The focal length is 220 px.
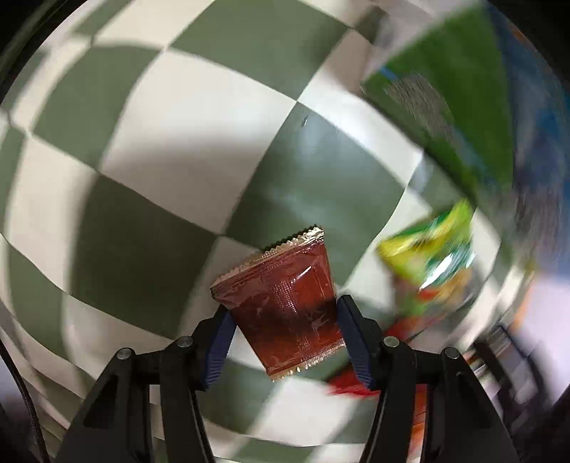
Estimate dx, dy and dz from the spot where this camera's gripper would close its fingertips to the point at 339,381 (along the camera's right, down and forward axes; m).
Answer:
(0.040, 0.067, 0.004)

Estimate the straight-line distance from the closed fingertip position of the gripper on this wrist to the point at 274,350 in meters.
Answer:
0.034

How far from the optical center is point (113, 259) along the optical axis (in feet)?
0.283

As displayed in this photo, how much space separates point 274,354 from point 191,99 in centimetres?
13.3

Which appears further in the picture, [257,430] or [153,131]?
[257,430]

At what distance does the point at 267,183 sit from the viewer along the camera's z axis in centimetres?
9.4

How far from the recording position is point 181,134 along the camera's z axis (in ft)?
0.259

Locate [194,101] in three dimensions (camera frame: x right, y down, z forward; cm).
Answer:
(-4.1, -6.4, 7.6)

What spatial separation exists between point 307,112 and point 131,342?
15.9 centimetres

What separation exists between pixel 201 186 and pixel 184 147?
0.020m

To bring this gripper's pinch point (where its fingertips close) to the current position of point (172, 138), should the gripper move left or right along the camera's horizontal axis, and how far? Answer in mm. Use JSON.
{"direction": "left", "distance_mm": 49}

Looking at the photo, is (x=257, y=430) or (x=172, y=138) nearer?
(x=172, y=138)

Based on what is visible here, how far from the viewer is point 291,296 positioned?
3.87 inches

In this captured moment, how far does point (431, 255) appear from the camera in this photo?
112 mm

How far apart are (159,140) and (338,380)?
18.4cm

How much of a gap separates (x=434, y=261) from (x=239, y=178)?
12.3cm

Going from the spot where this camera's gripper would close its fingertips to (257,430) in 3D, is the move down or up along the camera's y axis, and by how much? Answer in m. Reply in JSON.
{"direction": "down", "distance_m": 0.114}

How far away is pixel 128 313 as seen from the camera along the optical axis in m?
0.093

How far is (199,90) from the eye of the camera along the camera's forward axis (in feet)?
0.246

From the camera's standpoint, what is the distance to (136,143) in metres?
0.075

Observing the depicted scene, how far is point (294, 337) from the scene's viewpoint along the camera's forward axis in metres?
0.104

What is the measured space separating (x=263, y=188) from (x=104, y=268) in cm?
9.5

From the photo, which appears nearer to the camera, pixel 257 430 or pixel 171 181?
pixel 171 181

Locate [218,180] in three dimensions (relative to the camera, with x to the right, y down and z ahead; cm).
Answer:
(-2.8, -2.8, 8.8)

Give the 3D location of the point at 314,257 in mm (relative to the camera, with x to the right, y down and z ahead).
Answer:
(13, 6, 98)
